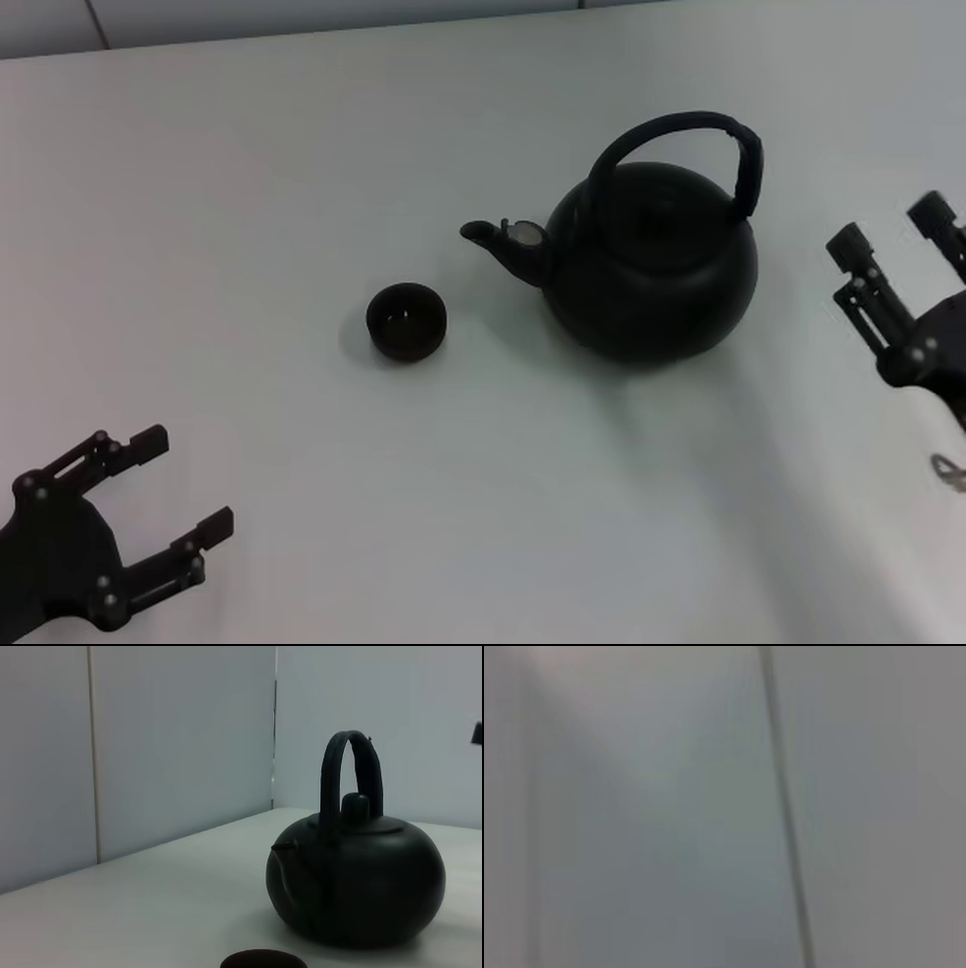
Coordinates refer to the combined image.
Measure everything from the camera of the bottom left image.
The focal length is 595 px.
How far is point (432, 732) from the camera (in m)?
0.842
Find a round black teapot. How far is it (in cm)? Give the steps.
Pixel: (356, 880)
Edges: (302, 818), (442, 895)
Apparent size = sqrt((442 - 302)^2 + (895 - 818)^2) = 160 px
Real size: about 11.4 cm
Distance = focal length * real size / apparent size = 595 * 11.4 / 160 = 42.4 cm
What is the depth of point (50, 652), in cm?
56.6
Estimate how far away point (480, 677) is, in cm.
79.5
